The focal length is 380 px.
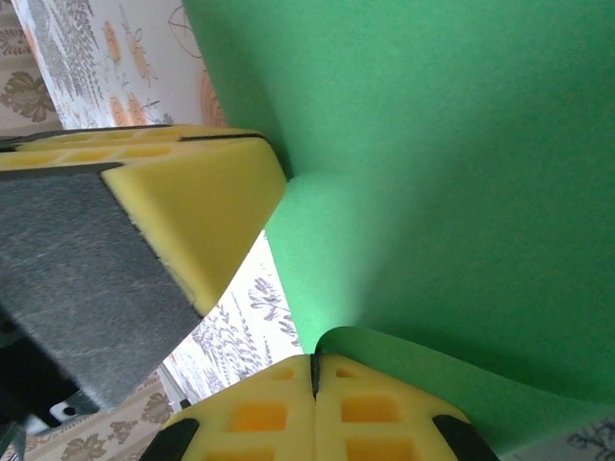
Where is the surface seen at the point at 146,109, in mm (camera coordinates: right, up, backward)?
(-78, 58, -178)

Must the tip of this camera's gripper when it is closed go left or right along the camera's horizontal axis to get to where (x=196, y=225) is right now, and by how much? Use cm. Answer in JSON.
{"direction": "left", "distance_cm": 2.4}

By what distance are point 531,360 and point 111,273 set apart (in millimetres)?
77

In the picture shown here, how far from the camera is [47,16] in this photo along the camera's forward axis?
0.30 metres

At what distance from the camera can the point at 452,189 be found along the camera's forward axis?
62 millimetres

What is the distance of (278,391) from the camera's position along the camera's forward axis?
2.80 inches

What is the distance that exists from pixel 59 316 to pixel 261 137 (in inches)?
2.31

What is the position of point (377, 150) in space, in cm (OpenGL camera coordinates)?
(1.3, 1.5, -7.1)

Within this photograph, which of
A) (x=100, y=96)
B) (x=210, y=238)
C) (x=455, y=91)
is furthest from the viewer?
(x=100, y=96)

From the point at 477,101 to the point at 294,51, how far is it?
0.137 ft

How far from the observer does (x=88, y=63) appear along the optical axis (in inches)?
9.45

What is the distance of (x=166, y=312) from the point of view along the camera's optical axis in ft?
0.26

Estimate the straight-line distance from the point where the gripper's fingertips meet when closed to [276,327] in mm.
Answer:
55

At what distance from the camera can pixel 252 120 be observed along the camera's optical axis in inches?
4.01

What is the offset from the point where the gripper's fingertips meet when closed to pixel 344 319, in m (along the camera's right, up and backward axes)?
(0.008, 0.012, -0.008)

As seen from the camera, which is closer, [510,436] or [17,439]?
[510,436]

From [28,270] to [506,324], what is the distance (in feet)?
0.28

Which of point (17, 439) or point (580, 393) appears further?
point (17, 439)

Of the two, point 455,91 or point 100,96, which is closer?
point 455,91

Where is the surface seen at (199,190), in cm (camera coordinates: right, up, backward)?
(-2.2, 0.8, -7.6)

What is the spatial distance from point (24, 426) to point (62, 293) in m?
0.04

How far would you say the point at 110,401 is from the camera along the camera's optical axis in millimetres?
84

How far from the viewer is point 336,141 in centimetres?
7.9

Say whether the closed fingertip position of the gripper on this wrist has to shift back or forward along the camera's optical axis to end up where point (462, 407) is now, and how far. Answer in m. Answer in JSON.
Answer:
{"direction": "back", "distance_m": 0.030}

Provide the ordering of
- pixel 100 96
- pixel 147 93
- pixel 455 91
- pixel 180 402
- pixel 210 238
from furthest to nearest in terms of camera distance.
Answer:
1. pixel 180 402
2. pixel 100 96
3. pixel 147 93
4. pixel 210 238
5. pixel 455 91

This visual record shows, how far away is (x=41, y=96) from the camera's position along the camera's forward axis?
0.53 metres

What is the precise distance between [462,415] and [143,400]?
0.75m
